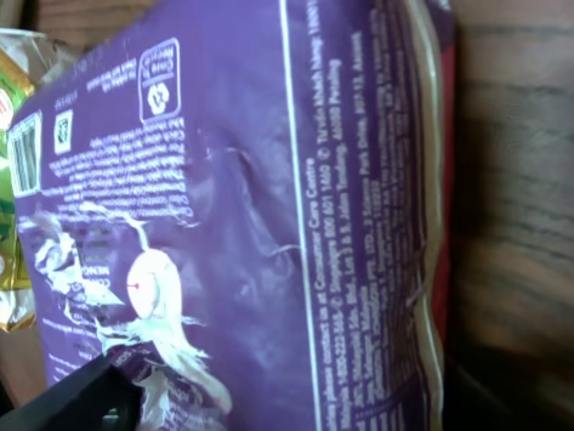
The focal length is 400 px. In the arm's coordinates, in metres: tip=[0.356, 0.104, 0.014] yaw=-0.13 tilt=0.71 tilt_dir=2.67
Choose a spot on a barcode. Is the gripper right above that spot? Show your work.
Barcode: at (26, 132)
Where the gripper would land: (282, 361)
Offset right in the image ≈ -0.082 m
Offset up in the image ≈ 0.053 m
Image right, in the arm's axes = (cos(yaw), sin(yaw)) = (cos(-0.13), sin(-0.13)) = (0.992, -0.130)
Image up, in the arm's axes = (-sin(yaw), cos(yaw)) = (0.130, 0.992)
Move = offset right × image right + offset up × image up = -0.082 × (0.992, -0.130) + 0.053 × (0.130, 0.992) = (-0.074, 0.063) m
Goal = tip + move = (0.356, 0.104) + (-0.074, 0.063) = (0.282, 0.167) m
Length of the move = √((-0.074)² + 0.063²) = 0.097 m
Lined up (within 0.02 m)? 0.097 ≥ 0.02, so no
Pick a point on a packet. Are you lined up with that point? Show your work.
Packet: at (17, 60)
Where the gripper would land: (282, 361)
Offset right in the image ≈ -0.115 m
Offset up in the image ≈ 0.080 m
Image right, in the arm's axes = (cos(yaw), sin(yaw)) = (cos(-0.13), sin(-0.13)) = (0.992, -0.130)
Image up, in the arm's axes = (-sin(yaw), cos(yaw)) = (0.130, 0.992)
Move = offset right × image right + offset up × image up = -0.115 × (0.992, -0.130) + 0.080 × (0.130, 0.992) = (-0.104, 0.094) m
Goal = tip + move = (0.356, 0.104) + (-0.104, 0.094) = (0.252, 0.198) m
Length of the move = √((-0.104)² + 0.094²) = 0.140 m
Lined up (within 0.02 m)? 0.140 ≥ 0.02, so no
